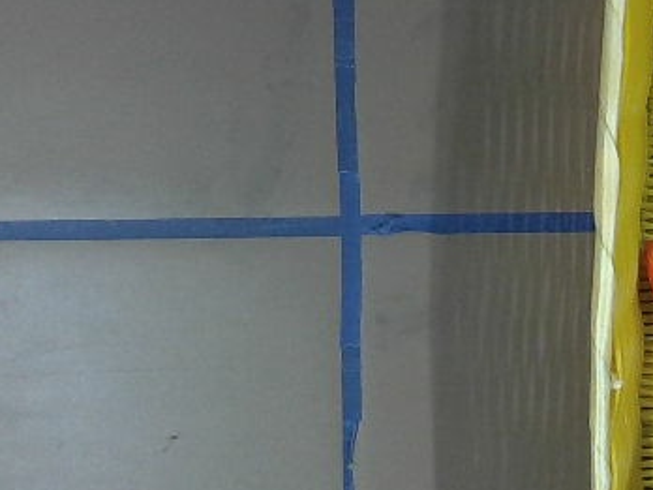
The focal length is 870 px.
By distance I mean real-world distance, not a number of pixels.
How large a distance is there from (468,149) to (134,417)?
0.21m

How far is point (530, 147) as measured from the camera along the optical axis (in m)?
0.41

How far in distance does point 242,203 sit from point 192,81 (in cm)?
6.1

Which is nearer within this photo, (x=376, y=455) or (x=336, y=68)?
(x=336, y=68)

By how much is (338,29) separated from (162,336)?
17.2cm

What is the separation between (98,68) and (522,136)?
201 millimetres

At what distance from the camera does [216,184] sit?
0.42 metres

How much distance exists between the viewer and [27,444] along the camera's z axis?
45.1cm

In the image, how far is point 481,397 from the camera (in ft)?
1.42

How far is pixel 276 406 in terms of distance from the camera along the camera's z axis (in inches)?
17.31

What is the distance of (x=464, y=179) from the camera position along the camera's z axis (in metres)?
0.42

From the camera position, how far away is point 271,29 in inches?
16.21

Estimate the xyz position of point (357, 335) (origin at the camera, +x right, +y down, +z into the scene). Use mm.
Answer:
(15, 45, 432)

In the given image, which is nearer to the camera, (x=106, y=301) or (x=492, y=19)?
(x=492, y=19)

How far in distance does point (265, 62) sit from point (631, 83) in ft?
0.54

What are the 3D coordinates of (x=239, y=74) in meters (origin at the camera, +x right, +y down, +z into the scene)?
(-0.040, -0.080, 0.416)

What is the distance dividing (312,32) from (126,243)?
135 mm

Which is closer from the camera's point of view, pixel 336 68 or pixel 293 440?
pixel 336 68

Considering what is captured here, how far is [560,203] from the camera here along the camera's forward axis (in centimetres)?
41.6

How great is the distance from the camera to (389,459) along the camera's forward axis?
1.445 feet

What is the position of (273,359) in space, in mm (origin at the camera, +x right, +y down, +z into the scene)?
(-27, 57, 436)
